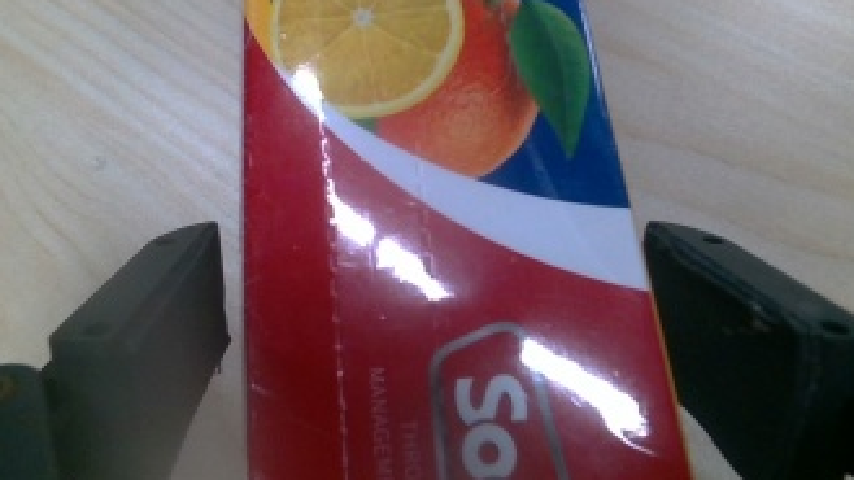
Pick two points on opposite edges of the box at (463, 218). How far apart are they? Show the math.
Physical size: about 5.0 cm
Edge pixels: (246, 222), (630, 216)
Size in pixels = sqrt((630 - 246)^2 + (222 - 216)^2) = 384 px
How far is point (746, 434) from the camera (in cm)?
7.2
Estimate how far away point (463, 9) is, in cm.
8.1
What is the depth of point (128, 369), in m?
0.07
